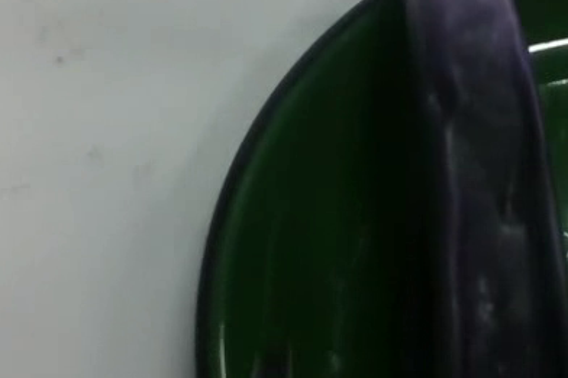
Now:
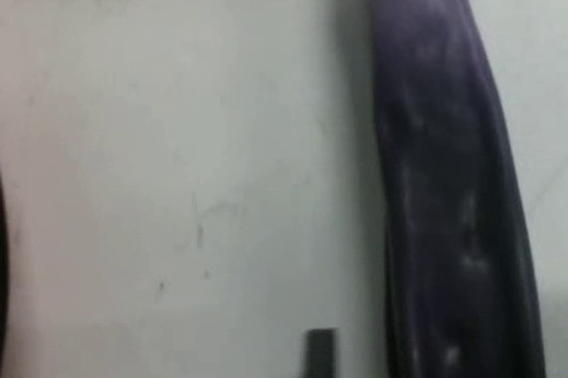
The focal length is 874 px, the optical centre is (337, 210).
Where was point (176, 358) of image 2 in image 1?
out of view
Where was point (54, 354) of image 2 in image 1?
out of view
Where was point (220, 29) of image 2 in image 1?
out of view
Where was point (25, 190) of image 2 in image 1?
out of view
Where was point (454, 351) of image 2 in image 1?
moved
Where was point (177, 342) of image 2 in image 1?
out of view
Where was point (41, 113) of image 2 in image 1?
out of view
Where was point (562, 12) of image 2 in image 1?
out of view
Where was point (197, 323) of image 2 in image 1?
out of view
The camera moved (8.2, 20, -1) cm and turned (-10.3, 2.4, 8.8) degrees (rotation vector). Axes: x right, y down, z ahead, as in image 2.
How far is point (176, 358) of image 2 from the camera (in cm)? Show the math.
Match in image 1: out of view, so can't triangulate
Depth by eye ~ 20.8 cm
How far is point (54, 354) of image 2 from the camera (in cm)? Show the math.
Match in image 1: out of view, so can't triangulate
Depth by eye ~ 21.0 cm
